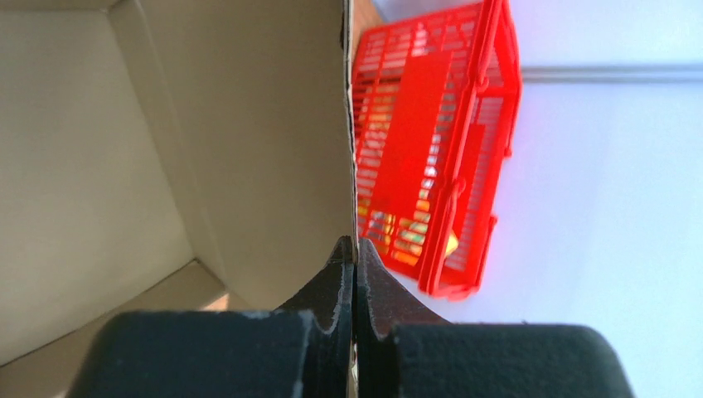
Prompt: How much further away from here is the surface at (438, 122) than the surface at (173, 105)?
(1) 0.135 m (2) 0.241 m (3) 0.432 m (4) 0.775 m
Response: 2

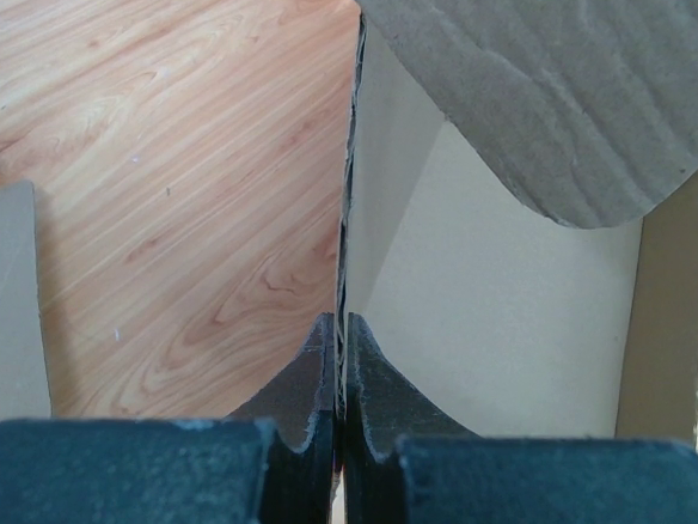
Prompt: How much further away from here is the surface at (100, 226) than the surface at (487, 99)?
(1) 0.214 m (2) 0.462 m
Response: 1

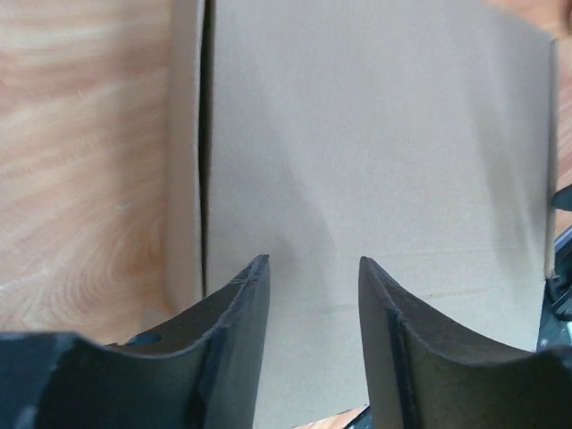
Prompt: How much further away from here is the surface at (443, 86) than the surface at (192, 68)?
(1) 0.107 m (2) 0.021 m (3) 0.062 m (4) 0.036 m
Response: 3

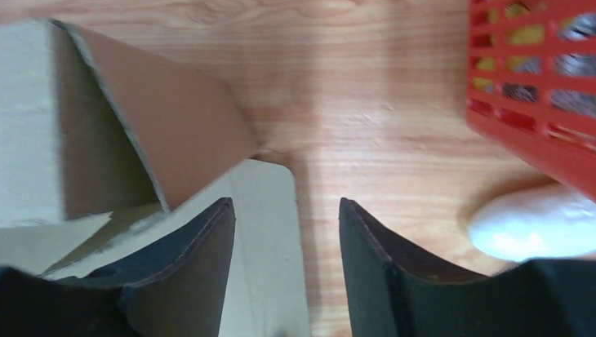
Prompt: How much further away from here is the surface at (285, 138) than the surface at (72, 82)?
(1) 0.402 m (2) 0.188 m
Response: 2

